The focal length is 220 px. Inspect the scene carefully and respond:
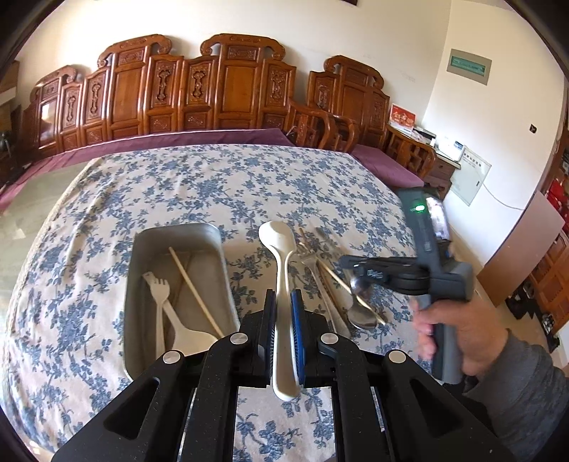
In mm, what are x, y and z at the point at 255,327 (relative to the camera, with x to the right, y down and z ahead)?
(-12, 38, 91)

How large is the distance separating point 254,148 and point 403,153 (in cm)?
118.3

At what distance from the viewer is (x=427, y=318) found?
176mm

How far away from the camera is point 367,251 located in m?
0.397

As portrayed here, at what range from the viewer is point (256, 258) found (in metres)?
0.333

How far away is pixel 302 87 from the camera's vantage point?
120.8 cm

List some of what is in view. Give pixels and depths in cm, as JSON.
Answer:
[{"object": "white plastic spoon", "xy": [279, 245], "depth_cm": 16.3}, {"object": "wooden chopstick", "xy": [193, 289], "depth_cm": 26.0}, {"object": "white fork", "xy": [158, 288], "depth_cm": 22.7}, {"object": "grey tray", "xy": [213, 236], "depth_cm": 29.7}, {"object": "blue-flowered cloth", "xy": [221, 185], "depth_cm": 47.1}]

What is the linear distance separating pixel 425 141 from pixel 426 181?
413 millimetres

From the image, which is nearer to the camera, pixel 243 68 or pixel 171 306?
pixel 171 306

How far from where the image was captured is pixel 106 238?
294 millimetres

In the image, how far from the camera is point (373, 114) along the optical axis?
1368mm

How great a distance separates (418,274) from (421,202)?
0.216ft

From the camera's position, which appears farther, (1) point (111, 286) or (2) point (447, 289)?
(1) point (111, 286)

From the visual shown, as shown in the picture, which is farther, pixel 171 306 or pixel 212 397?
pixel 171 306

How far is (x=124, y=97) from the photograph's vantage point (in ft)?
2.700

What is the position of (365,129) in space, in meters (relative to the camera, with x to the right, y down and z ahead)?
(0.617, -0.851, 1.419)

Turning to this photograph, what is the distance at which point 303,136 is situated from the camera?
1045 millimetres

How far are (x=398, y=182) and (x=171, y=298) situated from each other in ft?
3.902
